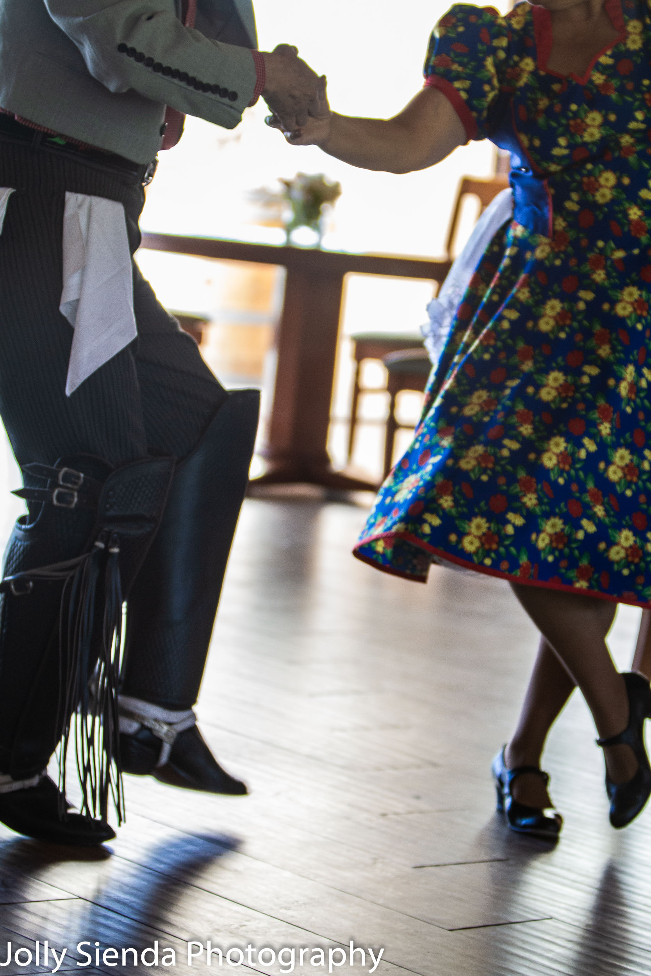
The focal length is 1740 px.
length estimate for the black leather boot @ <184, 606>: 0.52 m.
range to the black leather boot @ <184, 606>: 2.31 m.
